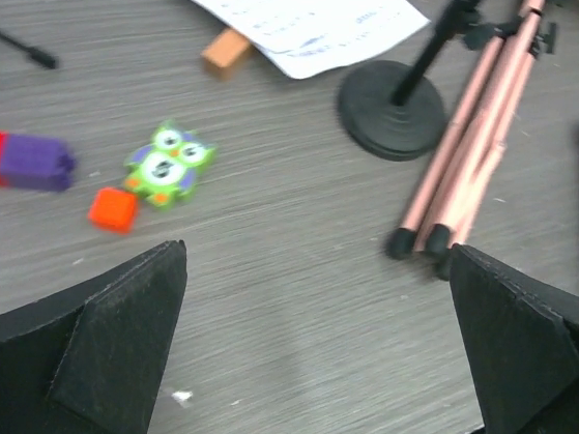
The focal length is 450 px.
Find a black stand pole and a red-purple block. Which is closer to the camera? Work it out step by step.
Black stand pole: pixel (389, 102), depth ≈ 43.3 cm
Red-purple block: pixel (35, 163), depth ≈ 32.4 cm
Comparison: 32.4 < 43.3
Answer: red-purple block
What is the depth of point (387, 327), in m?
0.371
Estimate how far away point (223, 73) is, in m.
0.410
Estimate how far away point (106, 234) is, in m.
0.347
